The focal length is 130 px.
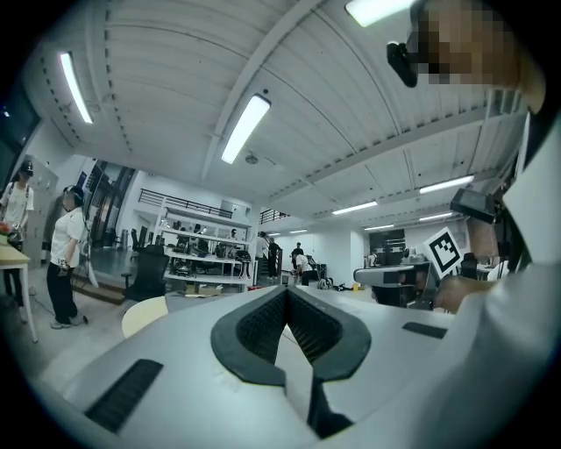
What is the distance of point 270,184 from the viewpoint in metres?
3.10

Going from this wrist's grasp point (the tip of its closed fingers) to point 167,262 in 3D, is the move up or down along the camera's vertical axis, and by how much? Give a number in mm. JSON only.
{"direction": "down", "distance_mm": 565}

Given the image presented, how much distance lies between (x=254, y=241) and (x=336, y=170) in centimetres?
225.7

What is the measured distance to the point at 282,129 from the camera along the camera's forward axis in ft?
5.13

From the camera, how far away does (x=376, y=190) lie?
2740 mm

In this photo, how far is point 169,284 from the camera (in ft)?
6.62

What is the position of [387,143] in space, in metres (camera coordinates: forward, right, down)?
(1.434, 1.513, -1.161)

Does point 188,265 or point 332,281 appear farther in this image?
point 332,281

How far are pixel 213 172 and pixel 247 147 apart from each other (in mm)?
1235

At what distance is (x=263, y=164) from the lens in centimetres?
235.9

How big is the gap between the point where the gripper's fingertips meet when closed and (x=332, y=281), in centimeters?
597.9

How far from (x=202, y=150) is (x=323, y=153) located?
2072 mm

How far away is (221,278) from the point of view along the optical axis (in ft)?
8.21

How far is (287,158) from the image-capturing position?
84.55 inches

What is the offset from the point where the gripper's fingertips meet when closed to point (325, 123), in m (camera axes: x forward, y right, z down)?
(1.277, 0.530, -1.319)

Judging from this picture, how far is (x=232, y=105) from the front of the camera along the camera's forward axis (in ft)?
3.73

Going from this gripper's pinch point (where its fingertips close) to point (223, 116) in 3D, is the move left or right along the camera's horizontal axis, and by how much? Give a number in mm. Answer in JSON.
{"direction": "left", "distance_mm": 733}

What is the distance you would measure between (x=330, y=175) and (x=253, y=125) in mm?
1630

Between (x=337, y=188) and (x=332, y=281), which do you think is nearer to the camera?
(x=337, y=188)

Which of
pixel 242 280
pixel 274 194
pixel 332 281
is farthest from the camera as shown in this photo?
pixel 332 281

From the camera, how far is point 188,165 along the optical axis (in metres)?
2.34

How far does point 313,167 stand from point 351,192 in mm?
1349

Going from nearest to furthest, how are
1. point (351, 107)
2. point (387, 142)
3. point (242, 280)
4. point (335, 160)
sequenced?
point (351, 107) < point (387, 142) < point (335, 160) < point (242, 280)

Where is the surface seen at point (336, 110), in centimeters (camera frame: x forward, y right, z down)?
(117.9, 61.1, -130.5)

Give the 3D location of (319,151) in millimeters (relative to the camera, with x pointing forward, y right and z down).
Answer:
(1895, 578, -1144)

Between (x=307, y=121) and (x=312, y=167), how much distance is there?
983 mm
